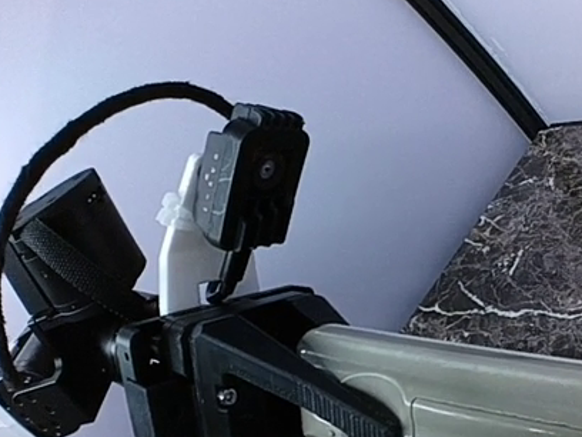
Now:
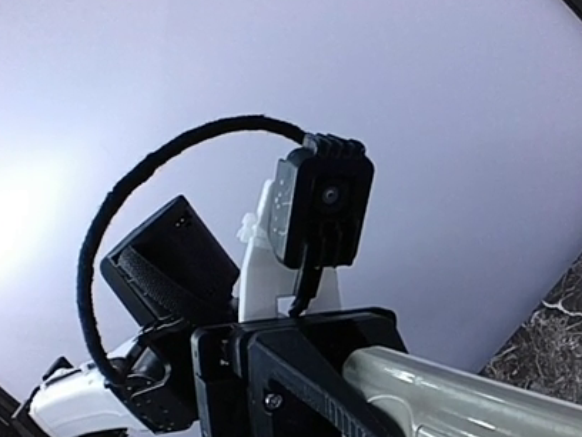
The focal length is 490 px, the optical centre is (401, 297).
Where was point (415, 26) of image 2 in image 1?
[288, 48]
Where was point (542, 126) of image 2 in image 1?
[408, 141]
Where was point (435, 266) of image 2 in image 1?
[313, 281]
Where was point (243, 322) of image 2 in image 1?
[167, 314]
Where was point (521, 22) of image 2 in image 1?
[388, 43]
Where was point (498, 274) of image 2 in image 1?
[373, 285]
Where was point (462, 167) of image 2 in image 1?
[334, 183]
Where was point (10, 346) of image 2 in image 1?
out of view
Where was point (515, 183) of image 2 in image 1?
[385, 196]
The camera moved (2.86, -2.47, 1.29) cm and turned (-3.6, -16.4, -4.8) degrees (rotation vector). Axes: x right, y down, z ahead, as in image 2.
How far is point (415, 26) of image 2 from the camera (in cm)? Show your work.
Same point in image 1: (288, 48)
Lens distortion: too large to triangulate
Depth ≈ 56.6 cm
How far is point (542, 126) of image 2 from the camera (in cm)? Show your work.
Same point in image 1: (408, 141)
Lens distortion: too large to triangulate
Depth ≈ 62.5 cm
